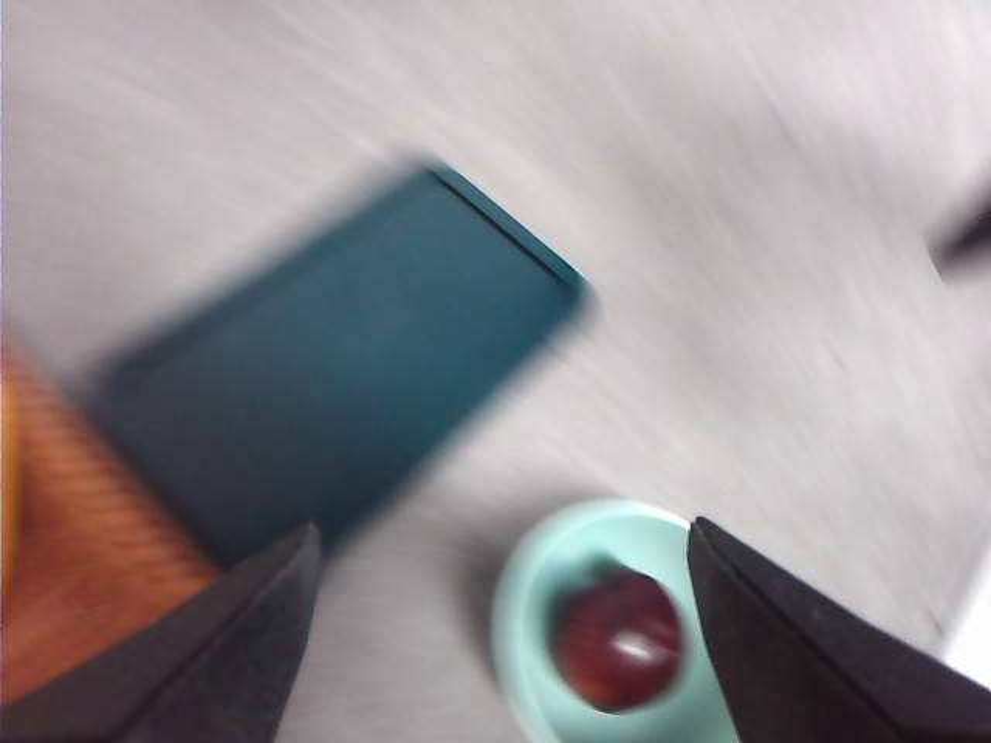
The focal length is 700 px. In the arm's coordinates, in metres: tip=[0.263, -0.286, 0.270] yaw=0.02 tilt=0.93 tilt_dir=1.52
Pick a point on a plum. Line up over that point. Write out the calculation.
Plum: pixel (620, 641)
Spot straight below the gripper: (466, 721)
Gap right in the image ~ 0.065 m
Gap up in the image ~ 0.025 m
Image right, in the arm's axes = (cos(yaw), sin(yaw)) = (cos(0.02), sin(0.02)) = (1.000, 0.020)
Image up, in the arm's axes = (-sin(yaw), cos(yaw)) = (-0.020, 1.000)
Move = gap right * image right + gap up * image up = 0.065 * (1.000, 0.020) + 0.025 * (-0.020, 1.000) = (0.065, 0.026) m
Goal = tip + move = (0.263, -0.286) + (0.065, 0.026) = (0.328, -0.260) m
Distance to move = sqrt(0.065**2 + 0.026**2) = 0.070 m
Lined up before the move (within 0.02 m)? 0.070 >= 0.02, so no
